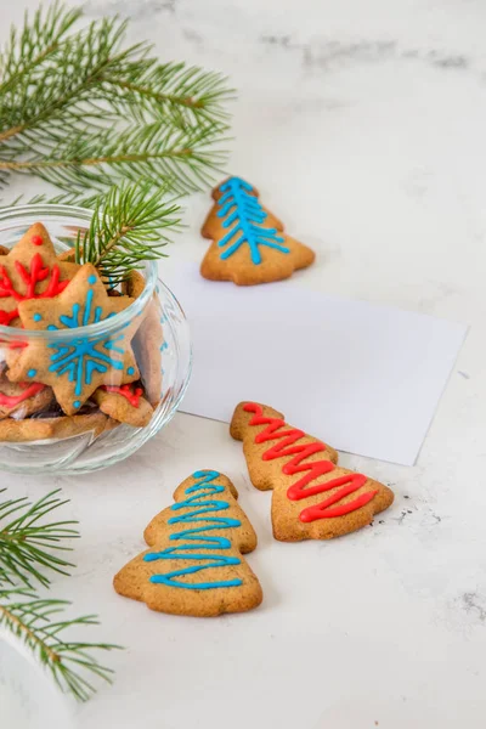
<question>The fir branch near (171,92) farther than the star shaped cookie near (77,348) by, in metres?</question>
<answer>0.196</answer>
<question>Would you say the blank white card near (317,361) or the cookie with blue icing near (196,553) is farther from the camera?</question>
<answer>blank white card</answer>
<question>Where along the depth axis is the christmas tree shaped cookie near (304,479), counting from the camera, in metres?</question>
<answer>0.697</answer>
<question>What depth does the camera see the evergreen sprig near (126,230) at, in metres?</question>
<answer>0.673</answer>
